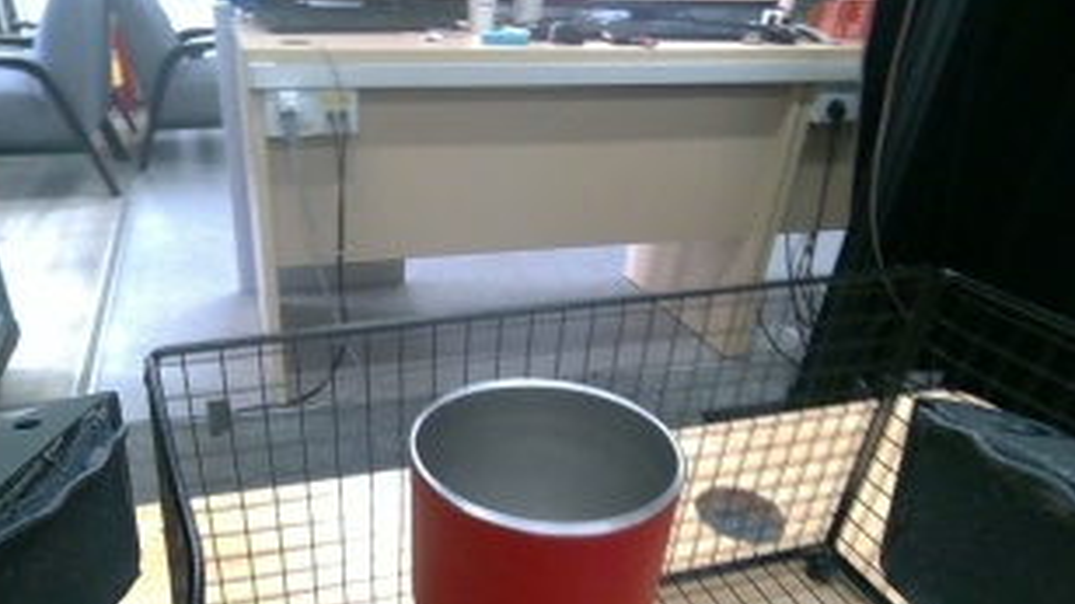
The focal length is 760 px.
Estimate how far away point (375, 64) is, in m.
1.392
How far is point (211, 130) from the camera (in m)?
3.643
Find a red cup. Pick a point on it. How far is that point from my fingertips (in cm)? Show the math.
Where the fingertips would meet: at (497, 422), depth ≈ 11.2 cm
Red cup: at (549, 469), depth ≈ 28.1 cm
Forward = object depth − fingertip depth = 28.1 − 11.2 = 16.9 cm
Right of the fingertips ≈ 3.5 cm
Down from the fingertips ≈ 2.0 cm
Straight-line distance = √(forward² + right² + down²) = √(16.9² + 3.5² + 2.0²) = 17.4 cm
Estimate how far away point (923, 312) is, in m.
0.336
